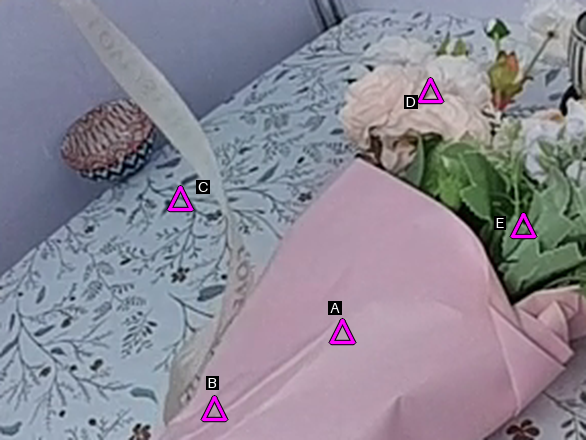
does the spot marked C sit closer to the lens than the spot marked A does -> No.
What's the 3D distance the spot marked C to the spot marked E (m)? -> 0.406
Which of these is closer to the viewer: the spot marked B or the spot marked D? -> spot marked B
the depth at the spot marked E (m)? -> 0.356
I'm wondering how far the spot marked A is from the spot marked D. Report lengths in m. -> 0.188
